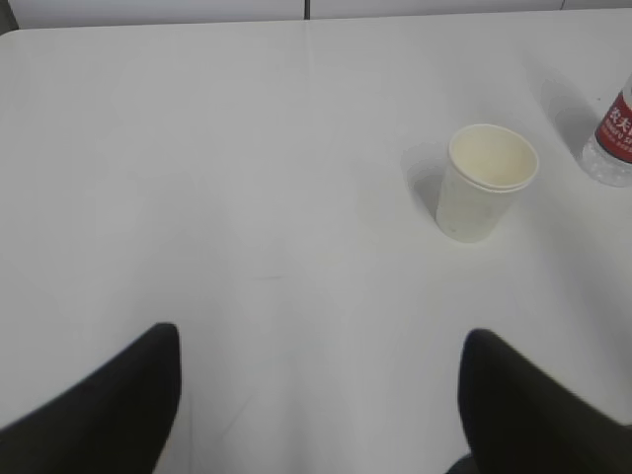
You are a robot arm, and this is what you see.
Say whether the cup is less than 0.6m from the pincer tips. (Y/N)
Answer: Y
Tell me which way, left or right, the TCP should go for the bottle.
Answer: right
